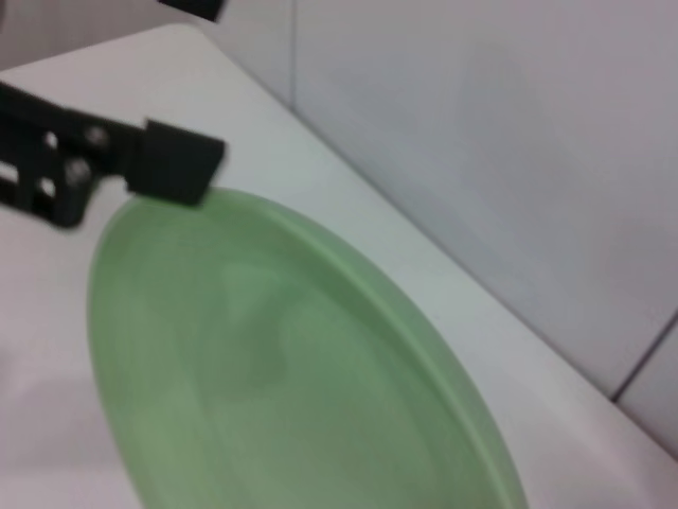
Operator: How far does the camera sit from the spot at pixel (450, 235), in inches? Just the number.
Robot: 21
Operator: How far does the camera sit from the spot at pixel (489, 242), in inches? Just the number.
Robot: 19
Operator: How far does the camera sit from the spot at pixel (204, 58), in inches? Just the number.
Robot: 28
